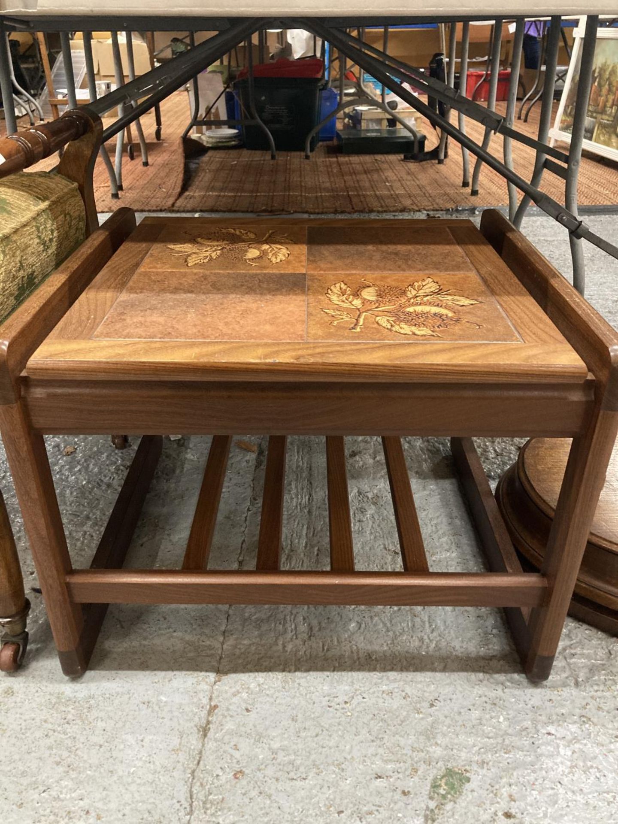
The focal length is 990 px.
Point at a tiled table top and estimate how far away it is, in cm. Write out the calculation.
Location: (307, 304)
Edge pixels: (77, 304), (542, 312)
Size in pixels = sqrt((542 - 77)**2 + (312 - 304)**2) = 465 px
Actual size ~ 47.2 cm
Depth = focal length * actual size / size in pixels = 990 * 47.2 / 465 = 100.5 cm
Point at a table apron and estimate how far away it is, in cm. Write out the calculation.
Location: (307, 407)
Edge pixels: (26, 403), (591, 411)
Size in pixels = sqrt((591 - 26)**2 + (411 - 403)**2) = 565 px
Actual size ~ 54.8 cm
Depth = focal length * actual size / size in pixels = 990 * 54.8 / 565 = 96.0 cm
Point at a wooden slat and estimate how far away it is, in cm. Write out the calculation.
Location: (307, 589)
Edge pixels: (69, 586), (544, 589)
Size in pixels = sqrt((544 - 69)**2 + (589 - 586)**2) = 475 px
Actual size ~ 49.3 cm
Depth = focal length * actual size / size in pixels = 990 * 49.3 / 475 = 102.8 cm
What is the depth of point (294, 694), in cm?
104.3
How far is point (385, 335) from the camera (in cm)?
96.7
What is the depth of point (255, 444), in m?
1.33
